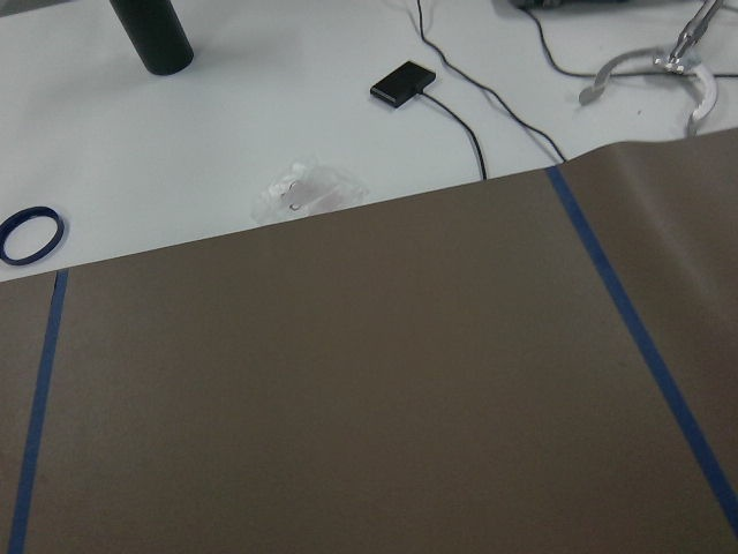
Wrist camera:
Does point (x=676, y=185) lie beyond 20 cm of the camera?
yep
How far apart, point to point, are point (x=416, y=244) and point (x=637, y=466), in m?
roughly 0.200 m
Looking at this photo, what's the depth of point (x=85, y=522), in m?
roughly 0.319 m
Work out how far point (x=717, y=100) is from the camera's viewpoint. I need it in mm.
roughly 579 mm
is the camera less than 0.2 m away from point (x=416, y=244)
nope
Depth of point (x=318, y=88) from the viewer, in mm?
roughly 679 mm
